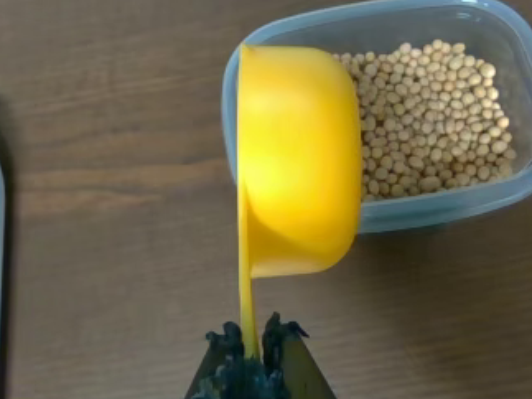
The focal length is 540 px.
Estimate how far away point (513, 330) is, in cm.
28.4
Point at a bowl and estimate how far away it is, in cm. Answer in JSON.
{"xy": [466, 17], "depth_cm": 28.1}
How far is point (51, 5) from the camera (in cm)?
40.3
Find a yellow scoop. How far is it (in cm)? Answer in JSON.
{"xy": [284, 167], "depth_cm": 11.1}
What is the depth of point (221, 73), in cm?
36.4
